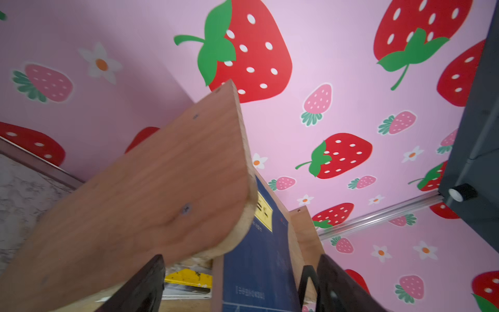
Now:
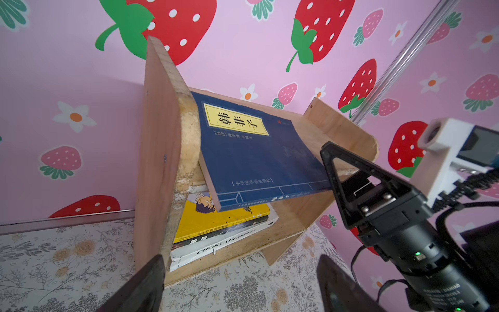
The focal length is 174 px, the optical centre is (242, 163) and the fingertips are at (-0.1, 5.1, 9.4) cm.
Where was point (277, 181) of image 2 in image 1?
[266, 300]
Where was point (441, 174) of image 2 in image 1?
out of view
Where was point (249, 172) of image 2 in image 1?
[250, 278]
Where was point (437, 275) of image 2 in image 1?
out of view
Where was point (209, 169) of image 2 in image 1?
[224, 263]
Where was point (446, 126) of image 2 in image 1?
out of view
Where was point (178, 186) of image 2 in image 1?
[187, 260]
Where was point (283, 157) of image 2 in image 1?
[275, 267]
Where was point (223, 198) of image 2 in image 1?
[226, 310]
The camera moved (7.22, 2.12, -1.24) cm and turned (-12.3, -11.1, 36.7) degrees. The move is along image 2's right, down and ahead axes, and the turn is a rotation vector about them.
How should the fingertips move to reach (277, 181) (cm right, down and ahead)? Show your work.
Match in image 1: (266, 300)
Lens distortion: small
Without the rotation = (266, 300) rotated by (12.3, 11.1, -36.7) degrees = (360, 210)
Disparity in x = 360 - 277 = 83 px
Pixels from centre = 360 - 242 = 118 px
Depth = (focal length * move right - pixels from centre * move ahead) / disparity = (174 * 7.22 - 118 * (-1.24)) / 83 = (1256.28 - (-146.32)) / 83 = 1402.6 / 83 = 16.9 cm
Right of the camera ≈ 3.4 cm
Down from the camera ≈ 1.6 cm
Offset = (right, down, depth) - fingertips = (3.4, 1.6, 16.9) - (-0.1, 5.1, 9.4) = (3.5, -3.5, 7.5) cm
Would closing now pinch that exact spot? no
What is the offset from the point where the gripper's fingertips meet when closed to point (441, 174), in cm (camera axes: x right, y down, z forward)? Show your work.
Match in image 1: out of view, so can't triangulate
Depth ≈ 16.3 cm
Right of the camera = (x - centre x) * depth / focal length = (441 - 242) * 16.3 / 174 = 18.6 cm
Down from the camera = (y - centre y) * depth / focal length = (174 - 163) * 16.3 / 174 = 1.0 cm
Offset = (right, down, depth) - fingertips = (18.6, 1.0, 16.3) - (-0.1, 5.1, 9.4) = (18.7, -4.1, 6.9) cm
Would closing now pinch that exact spot? no
